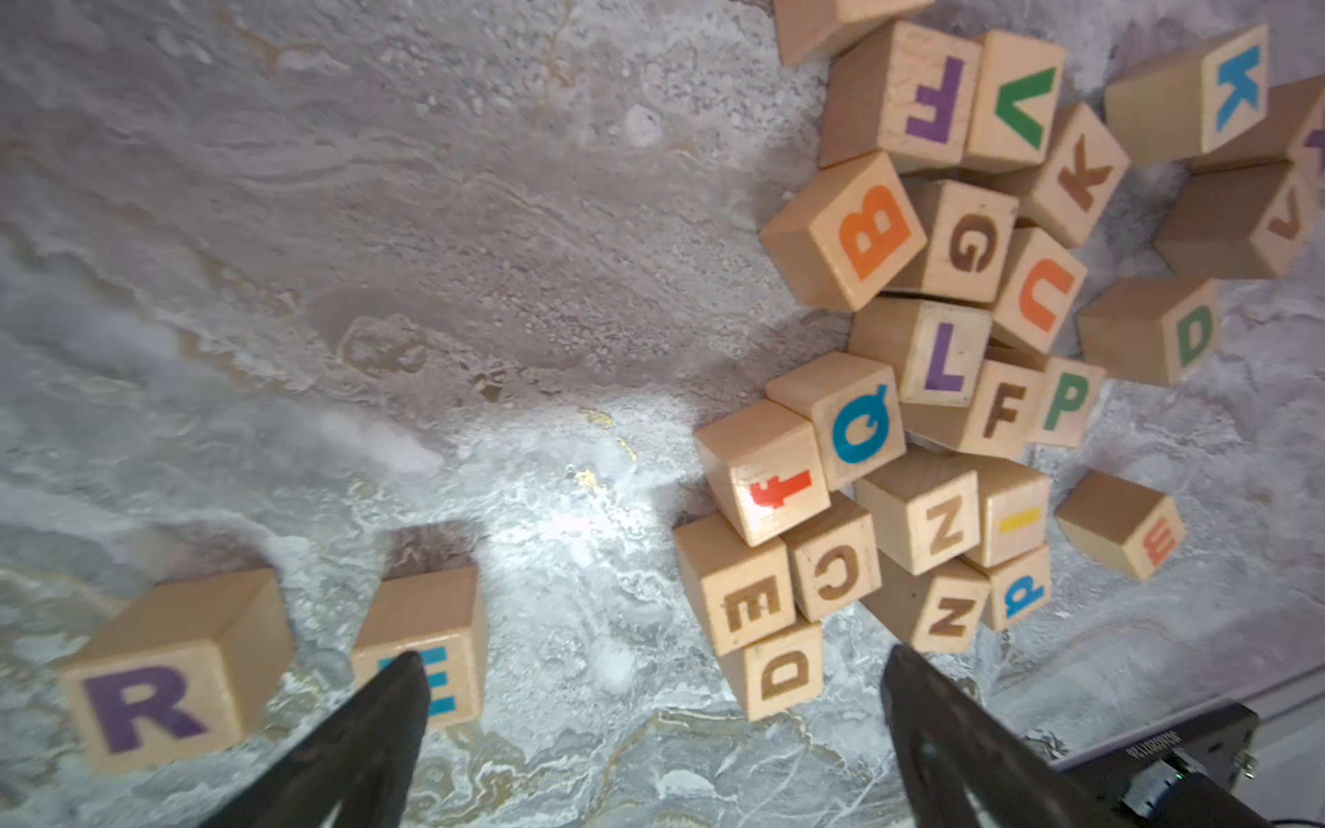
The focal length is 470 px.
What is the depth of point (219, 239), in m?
0.114
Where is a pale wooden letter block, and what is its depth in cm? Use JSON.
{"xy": [172, 679], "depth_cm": 10.7}
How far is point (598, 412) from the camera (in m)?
0.151
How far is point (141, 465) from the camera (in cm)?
12.0
